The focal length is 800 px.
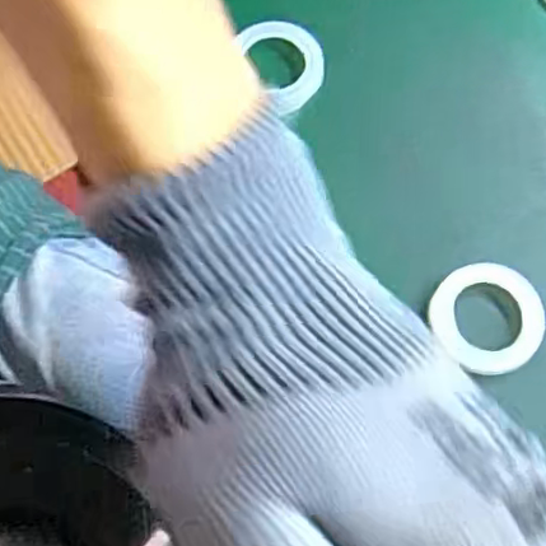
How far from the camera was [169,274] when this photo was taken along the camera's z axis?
168mm

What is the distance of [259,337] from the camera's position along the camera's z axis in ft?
0.539

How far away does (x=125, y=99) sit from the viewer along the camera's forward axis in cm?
16.4

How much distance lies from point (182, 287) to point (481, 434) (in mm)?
69

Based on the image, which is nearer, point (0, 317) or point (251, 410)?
point (251, 410)

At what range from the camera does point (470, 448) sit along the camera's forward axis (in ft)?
0.525

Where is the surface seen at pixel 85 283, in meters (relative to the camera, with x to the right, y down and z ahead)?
(-0.082, 0.004, 0.354)

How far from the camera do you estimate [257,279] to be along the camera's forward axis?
169 mm

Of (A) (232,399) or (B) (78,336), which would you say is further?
(B) (78,336)

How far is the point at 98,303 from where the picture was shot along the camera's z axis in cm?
34.7

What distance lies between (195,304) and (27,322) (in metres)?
0.194

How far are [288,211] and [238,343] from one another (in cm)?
3.3

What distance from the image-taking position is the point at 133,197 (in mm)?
166

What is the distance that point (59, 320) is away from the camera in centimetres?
34.1

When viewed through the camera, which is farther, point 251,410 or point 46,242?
point 46,242

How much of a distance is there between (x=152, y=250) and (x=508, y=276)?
0.297 m

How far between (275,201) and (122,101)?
3.9cm

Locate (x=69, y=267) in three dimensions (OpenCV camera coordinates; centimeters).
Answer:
(-9.1, -0.2, 36.1)

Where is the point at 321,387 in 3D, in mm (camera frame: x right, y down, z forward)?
(10, 22, 158)

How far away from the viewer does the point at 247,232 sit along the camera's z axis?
0.170m

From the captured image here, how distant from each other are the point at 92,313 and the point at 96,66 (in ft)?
0.637
